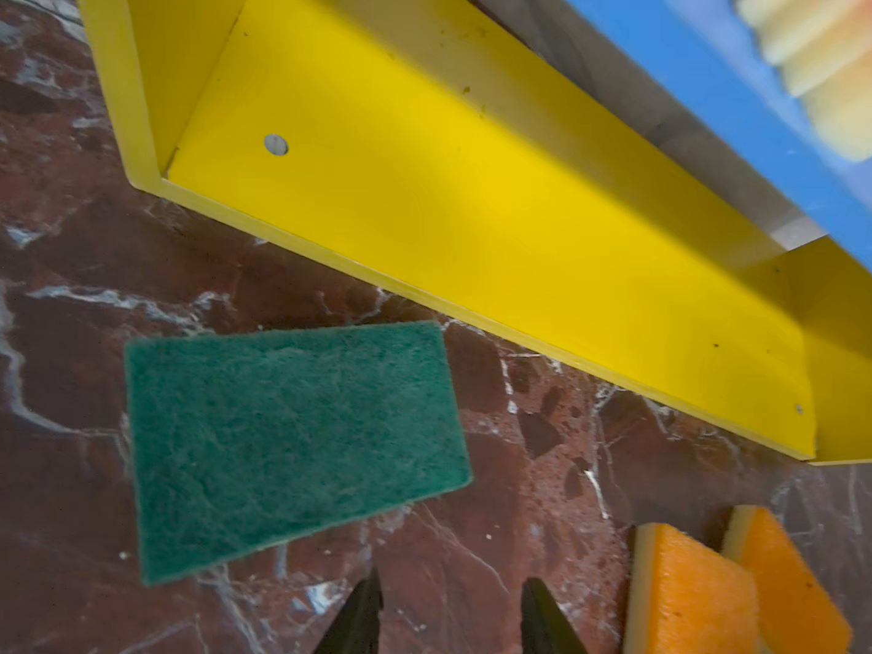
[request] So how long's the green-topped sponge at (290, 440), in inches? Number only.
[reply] 4.6
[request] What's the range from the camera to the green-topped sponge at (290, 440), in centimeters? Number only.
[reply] 15.0
